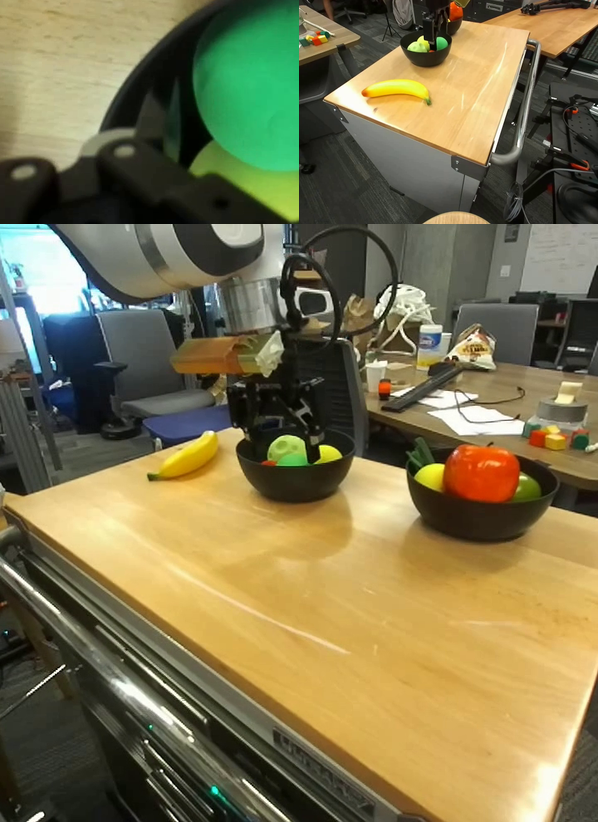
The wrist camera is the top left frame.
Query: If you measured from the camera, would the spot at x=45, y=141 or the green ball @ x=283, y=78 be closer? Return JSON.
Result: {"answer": "green ball @ x=283, y=78"}
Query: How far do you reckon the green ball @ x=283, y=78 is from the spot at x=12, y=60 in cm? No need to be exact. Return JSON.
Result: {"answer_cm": 13}
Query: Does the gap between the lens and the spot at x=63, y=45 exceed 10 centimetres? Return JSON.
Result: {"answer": true}
